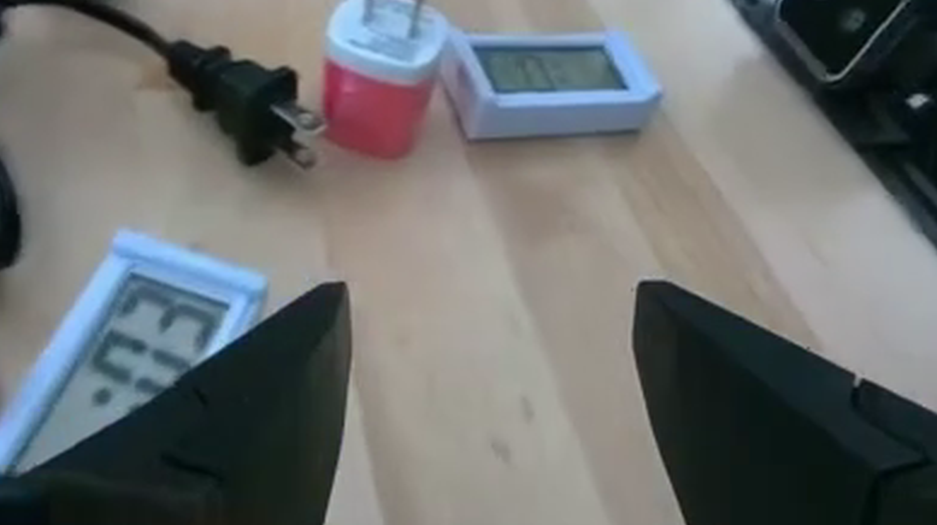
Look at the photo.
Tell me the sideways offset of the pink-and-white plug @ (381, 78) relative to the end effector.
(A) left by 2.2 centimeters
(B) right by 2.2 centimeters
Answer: (A) left by 2.2 centimeters
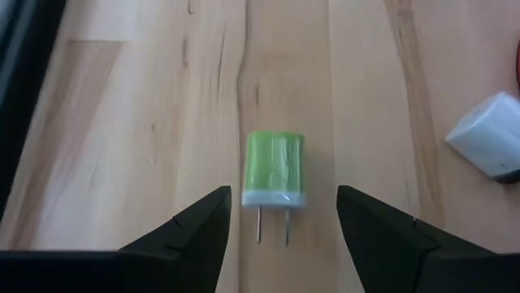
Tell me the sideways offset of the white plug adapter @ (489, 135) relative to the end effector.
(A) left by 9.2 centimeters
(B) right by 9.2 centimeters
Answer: (B) right by 9.2 centimeters
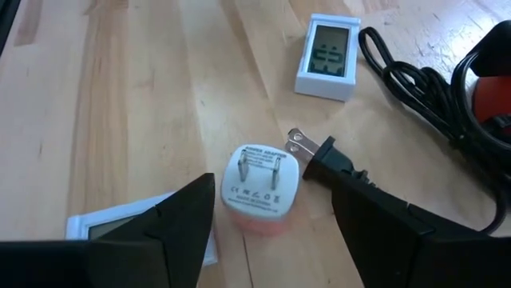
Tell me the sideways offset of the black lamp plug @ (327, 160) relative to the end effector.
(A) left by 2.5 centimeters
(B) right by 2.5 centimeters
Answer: (B) right by 2.5 centimeters
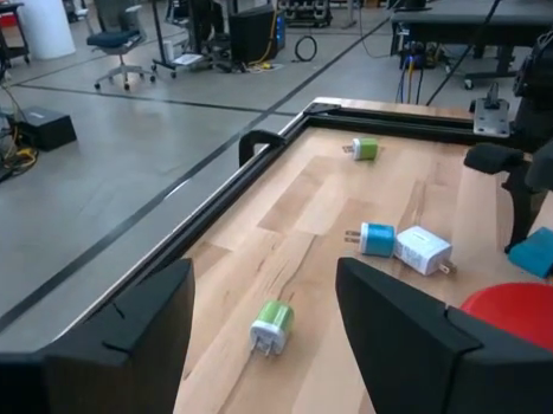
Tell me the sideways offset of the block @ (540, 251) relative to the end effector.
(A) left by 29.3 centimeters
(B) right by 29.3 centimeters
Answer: (B) right by 29.3 centimeters
